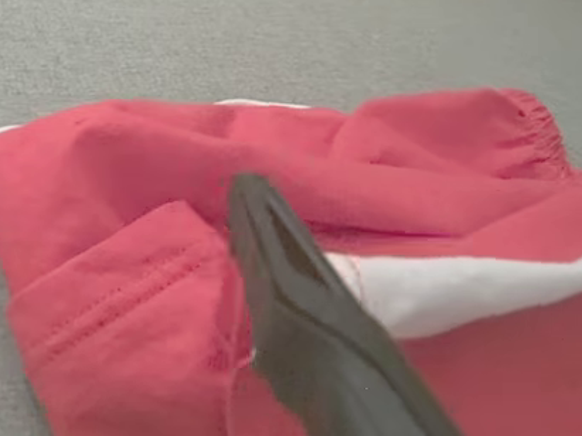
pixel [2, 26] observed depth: 10.8 in.
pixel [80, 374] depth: 6.3 in.
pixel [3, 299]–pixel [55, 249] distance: 1.1 in.
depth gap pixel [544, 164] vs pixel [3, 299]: 3.3 in.
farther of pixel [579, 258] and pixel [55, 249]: Pixel [579, 258].
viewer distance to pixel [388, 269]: 6.5 in.
